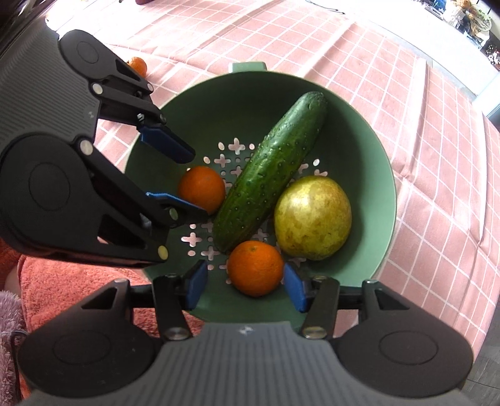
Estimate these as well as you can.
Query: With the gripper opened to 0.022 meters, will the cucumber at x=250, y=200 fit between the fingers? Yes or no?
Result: no
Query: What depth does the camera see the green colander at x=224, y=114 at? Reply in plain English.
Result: 0.20 meters from the camera.
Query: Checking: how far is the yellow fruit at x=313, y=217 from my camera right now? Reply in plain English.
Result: The camera is 0.16 meters from the yellow fruit at x=313, y=217.
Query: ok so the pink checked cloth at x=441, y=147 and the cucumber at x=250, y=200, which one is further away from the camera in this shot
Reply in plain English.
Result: The pink checked cloth sits farther back.
